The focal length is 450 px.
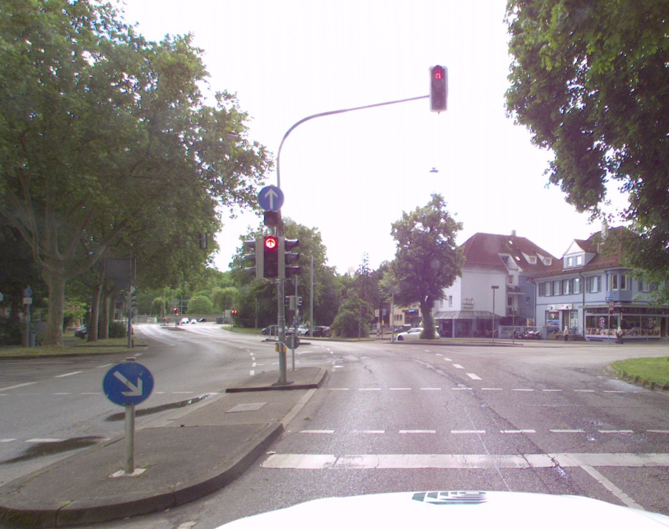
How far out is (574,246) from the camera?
44.9 meters

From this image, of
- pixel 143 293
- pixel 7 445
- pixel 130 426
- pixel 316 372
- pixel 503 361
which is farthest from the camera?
pixel 143 293

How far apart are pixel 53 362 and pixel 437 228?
2469 centimetres

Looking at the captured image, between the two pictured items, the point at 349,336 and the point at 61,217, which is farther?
the point at 349,336

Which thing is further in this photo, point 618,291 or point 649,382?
point 618,291

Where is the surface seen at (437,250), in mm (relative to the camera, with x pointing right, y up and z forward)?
(8072, 1153, 34272)

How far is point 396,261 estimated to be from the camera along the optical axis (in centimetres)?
3593

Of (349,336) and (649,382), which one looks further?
(349,336)

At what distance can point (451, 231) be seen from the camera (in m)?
34.2

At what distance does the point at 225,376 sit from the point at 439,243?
2293 centimetres

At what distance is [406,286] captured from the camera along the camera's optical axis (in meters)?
37.5

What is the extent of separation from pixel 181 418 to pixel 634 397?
853 cm

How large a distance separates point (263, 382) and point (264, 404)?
2933 mm

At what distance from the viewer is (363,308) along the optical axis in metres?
41.1

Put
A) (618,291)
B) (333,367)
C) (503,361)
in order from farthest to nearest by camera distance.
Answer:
(618,291)
(503,361)
(333,367)

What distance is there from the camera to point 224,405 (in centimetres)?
894

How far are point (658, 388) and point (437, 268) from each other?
90.8 ft

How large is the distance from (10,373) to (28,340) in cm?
1075

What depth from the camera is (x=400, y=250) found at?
1533 inches

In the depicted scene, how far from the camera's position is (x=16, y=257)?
3208 centimetres

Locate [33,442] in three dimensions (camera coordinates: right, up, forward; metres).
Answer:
(-3.84, -2.36, 6.90)

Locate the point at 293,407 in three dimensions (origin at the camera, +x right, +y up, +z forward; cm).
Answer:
(-65, -244, 799)

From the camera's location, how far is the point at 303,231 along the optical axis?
75199mm
